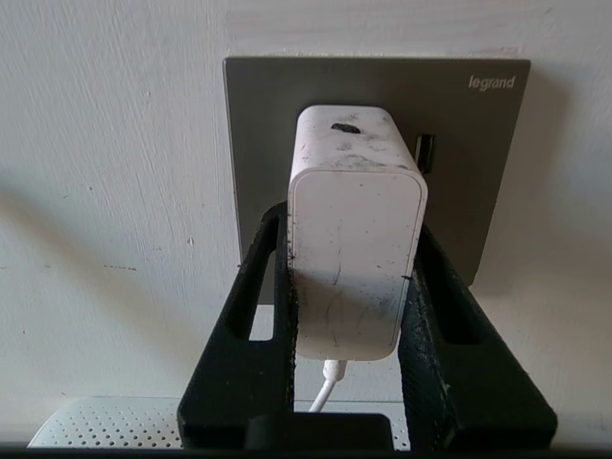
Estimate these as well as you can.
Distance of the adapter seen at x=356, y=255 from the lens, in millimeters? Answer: Its depth is about 96 mm.
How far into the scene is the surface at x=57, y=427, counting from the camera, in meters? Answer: It's 0.184 m away.
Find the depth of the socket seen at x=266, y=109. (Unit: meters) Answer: Looks like 0.123 m.
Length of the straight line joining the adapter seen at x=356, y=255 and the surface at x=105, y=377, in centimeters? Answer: The distance is about 15.5 cm.
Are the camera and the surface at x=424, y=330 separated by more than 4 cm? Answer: Yes
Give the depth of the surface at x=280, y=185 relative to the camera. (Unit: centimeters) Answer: Maybe 13.5 cm.
